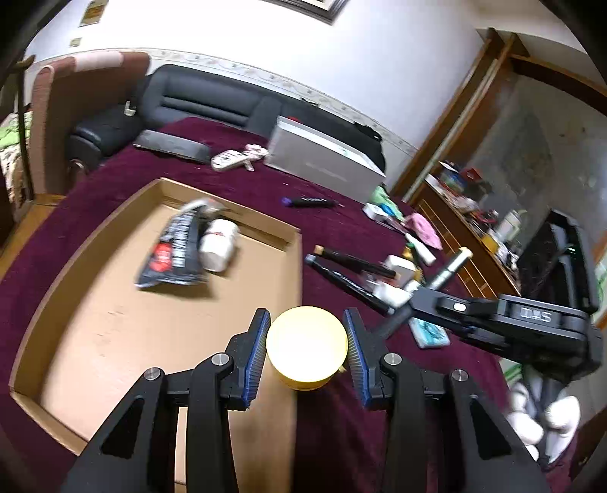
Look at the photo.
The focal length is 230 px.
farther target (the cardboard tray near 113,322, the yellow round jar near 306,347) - The cardboard tray
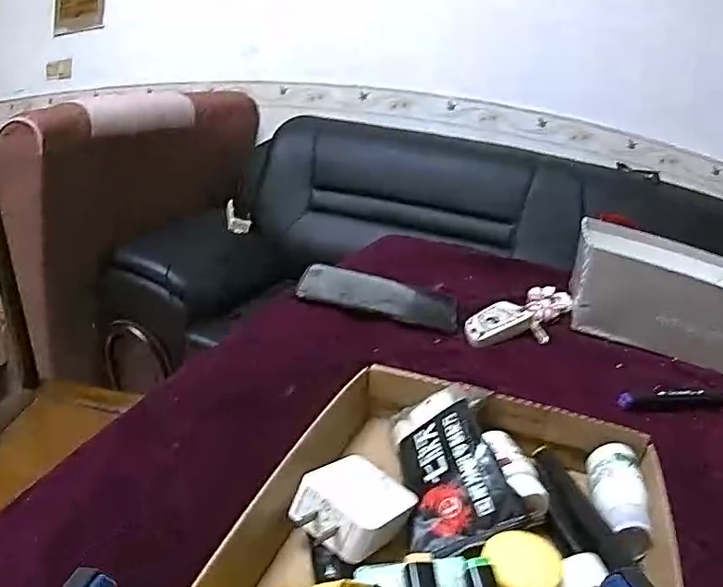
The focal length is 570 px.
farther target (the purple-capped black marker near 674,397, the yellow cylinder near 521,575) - The purple-capped black marker
